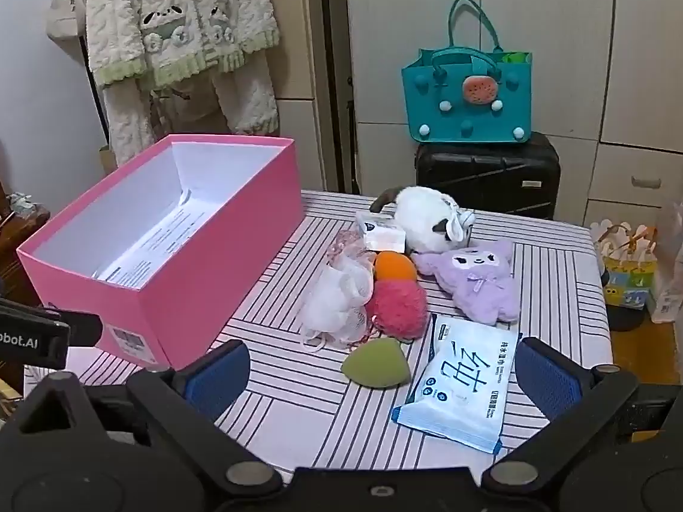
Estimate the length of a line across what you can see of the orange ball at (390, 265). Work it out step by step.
True size ≈ 3.9 cm
Edges: (374, 265), (414, 266)
Apparent size = √((414 − 374)² + (266 − 265)²) = 40 px
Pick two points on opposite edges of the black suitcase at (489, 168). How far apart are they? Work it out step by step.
True size ≈ 35.2 cm
Edges: (416, 158), (559, 178)
Apparent size = √((559 − 416)² + (178 − 158)²) = 144 px
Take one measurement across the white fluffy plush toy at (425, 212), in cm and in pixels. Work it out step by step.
True size ≈ 6.7 cm
Edges: (406, 243), (439, 191)
Apparent size = √((439 − 406)² + (243 − 191)²) = 62 px
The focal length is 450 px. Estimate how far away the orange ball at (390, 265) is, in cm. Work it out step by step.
Depth = focal length × true size ÷ apparent size = 450 × 3.9 ÷ 40 = 43.9 cm
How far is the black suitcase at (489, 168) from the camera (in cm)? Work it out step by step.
Depth = focal length × true size ÷ apparent size = 450 × 35.2 ÷ 144 = 110.0 cm
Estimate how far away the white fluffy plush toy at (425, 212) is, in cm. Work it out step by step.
Depth = focal length × true size ÷ apparent size = 450 × 6.7 ÷ 62 = 48.6 cm
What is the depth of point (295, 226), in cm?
55.3
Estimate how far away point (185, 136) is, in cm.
55.7
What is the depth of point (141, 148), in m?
1.007
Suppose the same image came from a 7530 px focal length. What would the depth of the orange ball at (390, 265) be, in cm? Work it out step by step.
Depth = focal length × true size ÷ apparent size = 7530 × 3.9 ÷ 40 = 734.2 cm
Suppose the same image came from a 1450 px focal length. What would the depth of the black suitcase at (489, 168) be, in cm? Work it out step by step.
Depth = focal length × true size ÷ apparent size = 1450 × 35.2 ÷ 144 = 354.4 cm
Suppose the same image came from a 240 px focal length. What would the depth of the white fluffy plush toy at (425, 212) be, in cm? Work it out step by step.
Depth = focal length × true size ÷ apparent size = 240 × 6.7 ÷ 62 = 25.9 cm
